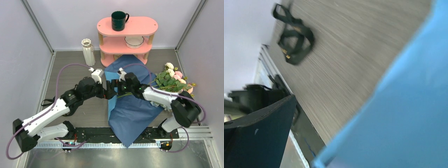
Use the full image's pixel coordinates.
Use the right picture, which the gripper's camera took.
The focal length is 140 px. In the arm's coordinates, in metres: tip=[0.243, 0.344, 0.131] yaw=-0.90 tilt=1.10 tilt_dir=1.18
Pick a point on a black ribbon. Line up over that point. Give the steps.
Black ribbon: pixel (307, 35)
Spot straight below the gripper: (381, 95)
Error right in the image ≈ -0.178 m
Error up in the image ≈ 0.141 m
Image right, in the arm's axes = (cos(yaw), sin(yaw)) = (cos(-0.90), sin(-0.90)) = (0.622, -0.783)
Image up, in the arm's axes = (-sin(yaw), cos(yaw)) = (0.783, 0.622)
Move = error right × image right + error up × image up = -0.178 × (0.622, -0.783) + 0.141 × (0.783, 0.622) = (0.000, 0.227) m
Target = tip + move = (0.243, 0.344) + (0.000, 0.227) = (0.243, 0.571) m
Distance to move = √(0.000² + 0.227²) = 0.227 m
Lined up before the move (within 0.02 m)? 0.227 ≥ 0.02, so no
